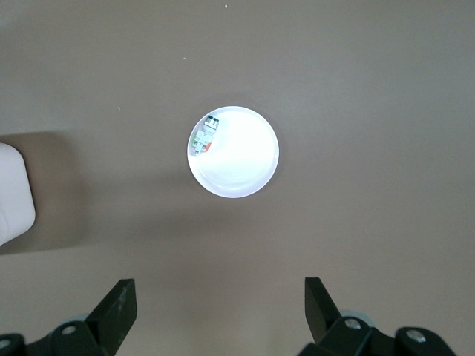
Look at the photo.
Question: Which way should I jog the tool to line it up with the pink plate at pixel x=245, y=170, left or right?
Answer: right

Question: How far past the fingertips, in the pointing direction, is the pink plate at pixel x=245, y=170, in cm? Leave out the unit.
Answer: 43.8

